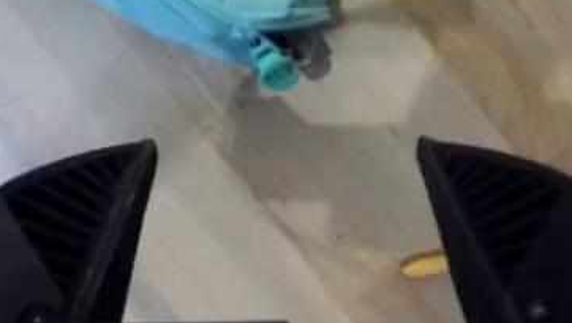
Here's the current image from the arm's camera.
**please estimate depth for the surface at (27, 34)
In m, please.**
0.355 m

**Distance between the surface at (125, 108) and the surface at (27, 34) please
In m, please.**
0.078 m

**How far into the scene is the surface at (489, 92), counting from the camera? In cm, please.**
31.4 cm

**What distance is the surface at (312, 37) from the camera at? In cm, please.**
32.2 cm

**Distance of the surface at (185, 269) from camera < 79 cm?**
yes

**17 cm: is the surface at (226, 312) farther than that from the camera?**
yes

